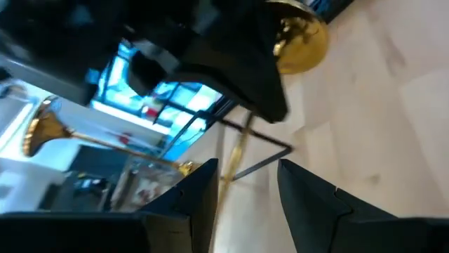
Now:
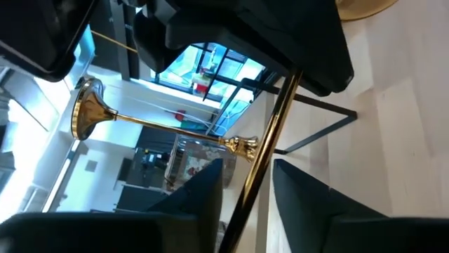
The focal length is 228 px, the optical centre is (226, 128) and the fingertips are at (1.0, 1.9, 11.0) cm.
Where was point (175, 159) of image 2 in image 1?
[127, 180]
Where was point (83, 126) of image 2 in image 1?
[35, 142]
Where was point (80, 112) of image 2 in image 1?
[36, 129]
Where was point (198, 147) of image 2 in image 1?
[151, 170]
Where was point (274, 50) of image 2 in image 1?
[241, 92]
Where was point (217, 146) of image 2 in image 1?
[169, 170]
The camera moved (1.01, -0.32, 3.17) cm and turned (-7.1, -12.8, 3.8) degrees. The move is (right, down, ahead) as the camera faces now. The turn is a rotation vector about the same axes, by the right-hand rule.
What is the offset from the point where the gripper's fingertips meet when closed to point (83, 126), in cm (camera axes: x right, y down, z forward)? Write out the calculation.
In image 1: (35, 142)
Lens distortion: small
Corrected for the turn = (35, 142) rotated by (7.1, 12.8, -3.8) degrees = (110, 123)
Parallax in x = 110 - 83 = 27 px
Pixels from centre = 110 - 226 = -116 px
Depth = (focal length · move right - pixels from centre · move ahead) / parallax = (228 · 1.01 - (-116) · 3.17) / 27 = (230.28 - (-367.72)) / 27 = 598 / 27 = 22.1 cm
Right of the camera ≈ -14.1 cm
Down from the camera ≈ -0.2 cm
Offset = (right, down, depth) - fingertips = (-14.1, -0.2, 22.1) - (1.0, 1.9, 11.0) = (-15.1, -2.1, 11.1) cm
Between the fingers? no
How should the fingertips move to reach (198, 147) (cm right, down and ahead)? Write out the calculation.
In image 1: (151, 170)
Lens distortion: small
Corrected for the turn = (151, 170) rotated by (7.1, 12.8, -3.8) degrees = (207, 143)
Parallax in x = 207 - 198 = 9 px, too small to triangulate
Depth ≈ 32.9 cm
Right of the camera = (x - centre x) · depth / focal length = (198 - 226) · 32.9 / 228 = -4.0 cm
Down from the camera = (y - centre y) · depth / focal length = (147 - 128) · 32.9 / 228 = 2.7 cm
Offset = (right, down, depth) - fingertips = (-4.0, 2.7, 32.9) - (1.0, 1.9, 11.0) = (-5.0, 0.8, 21.9) cm
Between the fingers? no
